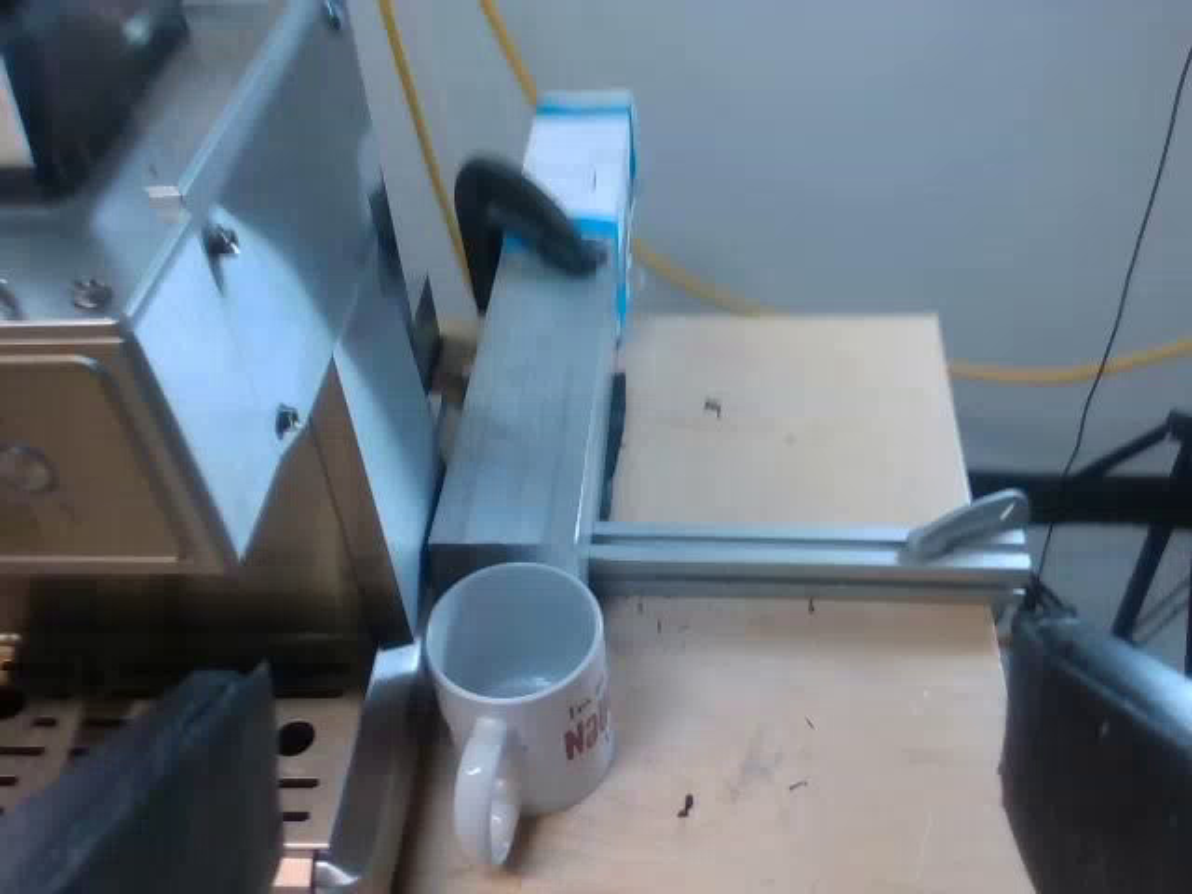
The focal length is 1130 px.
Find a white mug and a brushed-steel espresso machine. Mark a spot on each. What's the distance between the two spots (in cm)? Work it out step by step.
White mug: at (514, 634), depth ≈ 55.8 cm
Brushed-steel espresso machine: at (220, 457), depth ≈ 35.8 cm
Offset in the image plane ≈ 11.3 cm
Depth offset = 55.8 - 35.8 = 20.0 cm
Distance = √(offset in the image plane² + depth offset²) = √(11.3² + 20.0²) = 23.0 cm
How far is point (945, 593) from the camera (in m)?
0.630
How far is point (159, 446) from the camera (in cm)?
33.2
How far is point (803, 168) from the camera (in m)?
1.247
